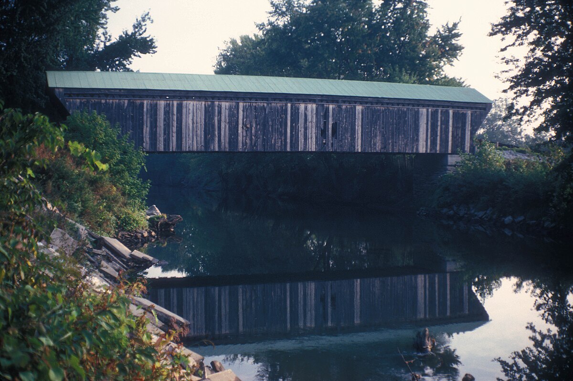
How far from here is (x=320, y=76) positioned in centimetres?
3130

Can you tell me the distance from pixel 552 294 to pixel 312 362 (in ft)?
15.8

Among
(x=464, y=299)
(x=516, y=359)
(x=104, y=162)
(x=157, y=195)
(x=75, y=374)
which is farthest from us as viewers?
(x=157, y=195)

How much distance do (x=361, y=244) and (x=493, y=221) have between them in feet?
18.0

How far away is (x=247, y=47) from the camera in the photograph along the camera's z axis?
40938 millimetres

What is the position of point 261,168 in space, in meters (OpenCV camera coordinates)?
(-1.51, -1.30, 31.14)

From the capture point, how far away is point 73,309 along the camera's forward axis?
2303 millimetres

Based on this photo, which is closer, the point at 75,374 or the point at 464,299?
the point at 75,374

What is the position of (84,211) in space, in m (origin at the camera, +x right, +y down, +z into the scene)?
(-4.11, 0.43, 10.58)

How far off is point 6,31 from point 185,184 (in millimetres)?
31727

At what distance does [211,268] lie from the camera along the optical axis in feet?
34.7

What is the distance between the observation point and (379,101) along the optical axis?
58.4 ft

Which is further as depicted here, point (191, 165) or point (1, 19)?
point (191, 165)

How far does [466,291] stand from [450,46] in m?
25.5

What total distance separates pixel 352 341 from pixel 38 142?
442cm

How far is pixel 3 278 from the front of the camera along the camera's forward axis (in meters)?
2.55

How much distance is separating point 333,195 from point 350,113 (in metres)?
9.64

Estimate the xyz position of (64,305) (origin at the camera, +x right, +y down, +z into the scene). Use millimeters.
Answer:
(-1102, 573, 2576)

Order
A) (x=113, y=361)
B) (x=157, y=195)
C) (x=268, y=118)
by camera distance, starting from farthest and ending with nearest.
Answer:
(x=157, y=195) > (x=268, y=118) > (x=113, y=361)

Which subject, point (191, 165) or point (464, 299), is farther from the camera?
point (191, 165)

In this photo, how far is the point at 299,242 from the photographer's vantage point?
13836mm

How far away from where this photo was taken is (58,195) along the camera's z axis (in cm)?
1007

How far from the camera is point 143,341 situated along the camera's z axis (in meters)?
3.41
